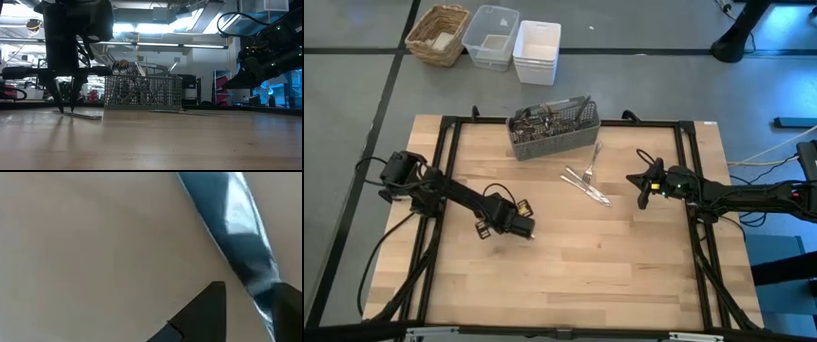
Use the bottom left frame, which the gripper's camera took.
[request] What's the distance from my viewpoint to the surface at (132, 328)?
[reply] 11.7 centimeters
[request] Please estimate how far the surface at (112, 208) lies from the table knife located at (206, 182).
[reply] 3.1 centimeters
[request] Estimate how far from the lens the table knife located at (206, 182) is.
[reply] 10.4 centimeters
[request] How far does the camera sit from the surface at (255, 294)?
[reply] 11.0 centimeters
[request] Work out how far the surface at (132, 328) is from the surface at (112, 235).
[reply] 3.2 centimeters
